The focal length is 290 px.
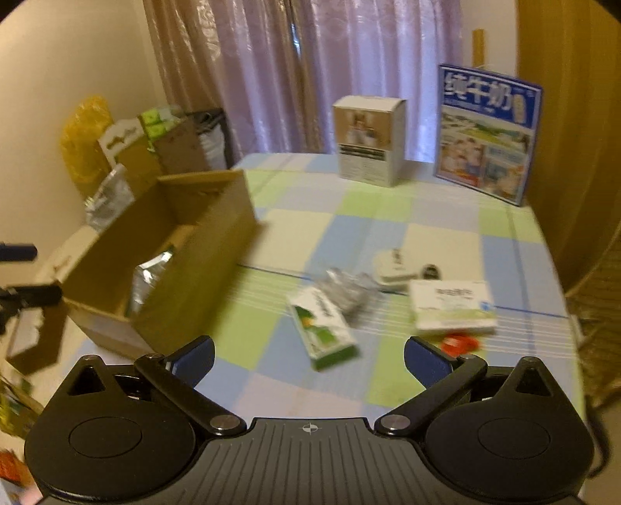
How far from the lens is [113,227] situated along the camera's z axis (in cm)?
43.3

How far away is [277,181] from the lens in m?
0.702

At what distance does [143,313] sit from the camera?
280 millimetres

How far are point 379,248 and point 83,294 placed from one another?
0.515m

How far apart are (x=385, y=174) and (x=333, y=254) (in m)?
0.248

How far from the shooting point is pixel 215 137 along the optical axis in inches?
58.95

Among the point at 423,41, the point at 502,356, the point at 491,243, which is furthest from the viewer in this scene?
the point at 423,41

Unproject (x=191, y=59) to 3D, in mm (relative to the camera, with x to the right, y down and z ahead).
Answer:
(-751, -1340, 1378)

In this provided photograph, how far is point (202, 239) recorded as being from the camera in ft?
1.264

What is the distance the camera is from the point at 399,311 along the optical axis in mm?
395

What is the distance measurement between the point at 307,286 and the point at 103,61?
194.0cm

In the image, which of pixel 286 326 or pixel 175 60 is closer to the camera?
pixel 286 326

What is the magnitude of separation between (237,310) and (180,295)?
0.106m

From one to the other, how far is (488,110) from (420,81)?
955 mm

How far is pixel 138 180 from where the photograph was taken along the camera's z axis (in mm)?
1137

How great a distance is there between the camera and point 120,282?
1.514 feet

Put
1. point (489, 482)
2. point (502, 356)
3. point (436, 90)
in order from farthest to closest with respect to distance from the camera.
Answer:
1. point (436, 90)
2. point (502, 356)
3. point (489, 482)

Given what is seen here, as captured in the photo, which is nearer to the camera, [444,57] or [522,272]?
[522,272]

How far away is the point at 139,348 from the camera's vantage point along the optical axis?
12.33 inches

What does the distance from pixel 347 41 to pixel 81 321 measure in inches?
62.04

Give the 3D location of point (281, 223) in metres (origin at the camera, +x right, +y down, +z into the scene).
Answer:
(-0.057, -0.090, 0.574)

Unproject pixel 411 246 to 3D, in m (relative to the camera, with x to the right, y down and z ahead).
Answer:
(0.177, -0.039, 0.481)
